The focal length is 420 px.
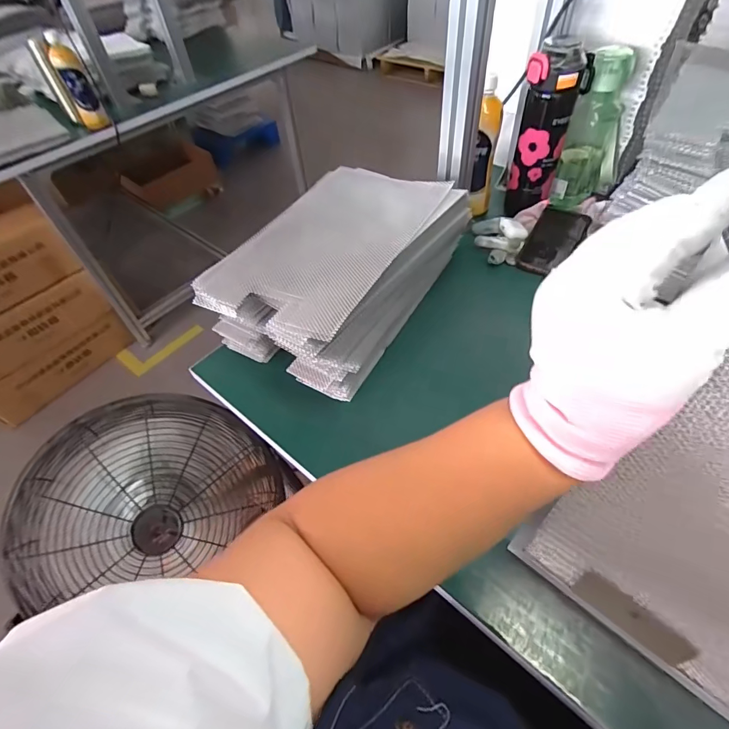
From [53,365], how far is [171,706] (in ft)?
5.516

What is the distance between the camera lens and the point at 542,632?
0.371 meters

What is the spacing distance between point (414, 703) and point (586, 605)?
0.223 metres

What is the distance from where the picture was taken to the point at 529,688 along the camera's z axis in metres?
0.433

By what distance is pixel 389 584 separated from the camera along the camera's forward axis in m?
0.268

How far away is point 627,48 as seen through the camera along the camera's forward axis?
604 mm

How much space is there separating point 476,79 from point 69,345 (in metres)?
1.521

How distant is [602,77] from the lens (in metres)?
0.615

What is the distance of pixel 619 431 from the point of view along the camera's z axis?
0.619ft

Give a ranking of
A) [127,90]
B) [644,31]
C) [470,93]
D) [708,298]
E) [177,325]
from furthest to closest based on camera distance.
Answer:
[177,325] → [127,90] → [644,31] → [470,93] → [708,298]

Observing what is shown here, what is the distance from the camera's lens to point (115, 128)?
1303 mm

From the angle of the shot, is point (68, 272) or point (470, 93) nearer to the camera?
point (470, 93)

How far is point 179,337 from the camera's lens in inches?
67.44

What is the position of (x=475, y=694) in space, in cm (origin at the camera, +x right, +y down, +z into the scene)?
(11.6, 34.5, 43.4)

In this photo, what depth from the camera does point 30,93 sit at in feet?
5.109

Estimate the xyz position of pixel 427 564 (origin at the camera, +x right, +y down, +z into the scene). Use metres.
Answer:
(0.040, 0.127, 0.263)

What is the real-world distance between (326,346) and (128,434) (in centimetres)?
48.0

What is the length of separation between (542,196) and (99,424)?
2.845ft

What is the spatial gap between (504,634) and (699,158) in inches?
20.45

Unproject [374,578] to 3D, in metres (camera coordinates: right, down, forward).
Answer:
(0.006, 0.136, 0.265)

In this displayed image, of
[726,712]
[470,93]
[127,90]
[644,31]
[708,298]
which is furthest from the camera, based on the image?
[127,90]

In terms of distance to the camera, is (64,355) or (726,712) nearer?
(726,712)

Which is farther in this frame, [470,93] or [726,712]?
[470,93]
